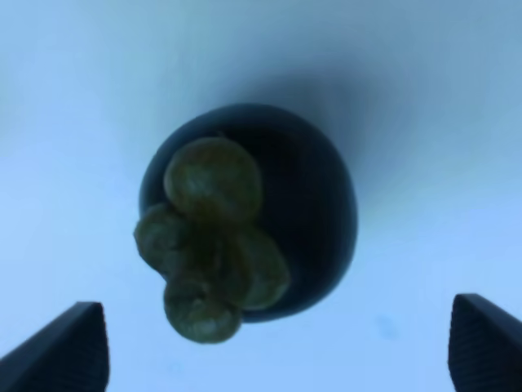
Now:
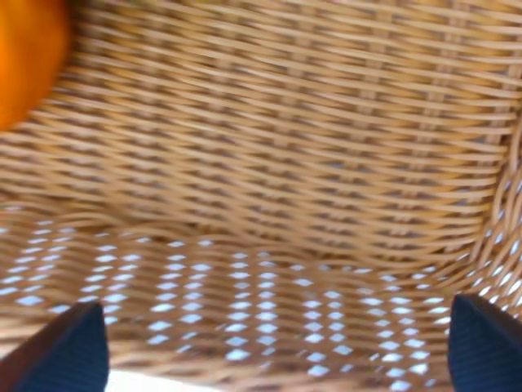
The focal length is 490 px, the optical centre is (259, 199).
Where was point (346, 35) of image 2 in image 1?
out of view
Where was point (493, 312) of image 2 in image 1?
on the gripper
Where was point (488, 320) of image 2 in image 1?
on the gripper
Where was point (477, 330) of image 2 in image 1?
on the gripper
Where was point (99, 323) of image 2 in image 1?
on the gripper
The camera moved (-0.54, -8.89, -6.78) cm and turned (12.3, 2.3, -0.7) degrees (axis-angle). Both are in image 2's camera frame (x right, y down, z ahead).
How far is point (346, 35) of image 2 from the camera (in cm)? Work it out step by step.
In image 1: out of view, so can't triangulate
Depth ≈ 19.1 cm
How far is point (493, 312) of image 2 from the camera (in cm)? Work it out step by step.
In image 1: it moves with the camera, so can't triangulate
Depth ≈ 10.4 cm
